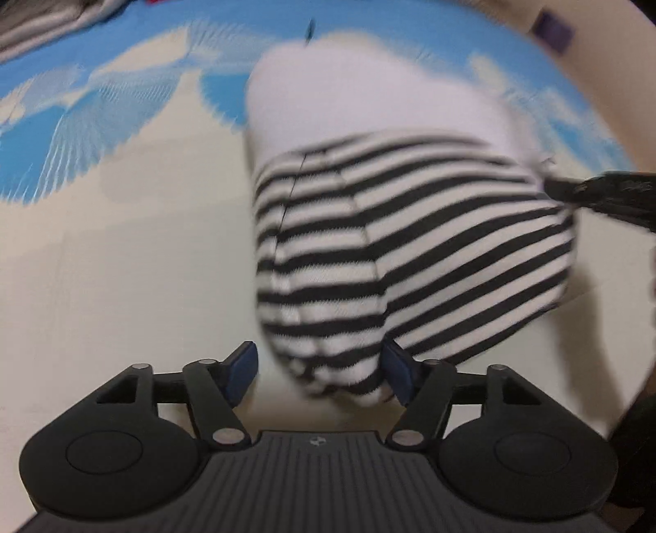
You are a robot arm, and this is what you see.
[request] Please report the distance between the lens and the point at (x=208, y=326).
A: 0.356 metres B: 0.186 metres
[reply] B
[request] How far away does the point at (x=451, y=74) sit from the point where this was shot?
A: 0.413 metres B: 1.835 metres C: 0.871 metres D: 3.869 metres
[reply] A
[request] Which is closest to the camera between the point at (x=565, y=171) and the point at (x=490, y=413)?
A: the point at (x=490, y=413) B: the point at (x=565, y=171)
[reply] A
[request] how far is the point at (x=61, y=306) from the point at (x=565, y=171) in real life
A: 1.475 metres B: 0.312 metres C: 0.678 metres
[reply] C
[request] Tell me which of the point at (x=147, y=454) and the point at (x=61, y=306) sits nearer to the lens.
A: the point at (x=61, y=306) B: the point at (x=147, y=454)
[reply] B
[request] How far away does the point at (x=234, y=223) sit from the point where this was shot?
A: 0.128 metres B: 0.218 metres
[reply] B
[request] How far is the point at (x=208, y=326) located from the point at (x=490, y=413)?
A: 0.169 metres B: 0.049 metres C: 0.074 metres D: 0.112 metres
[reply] A
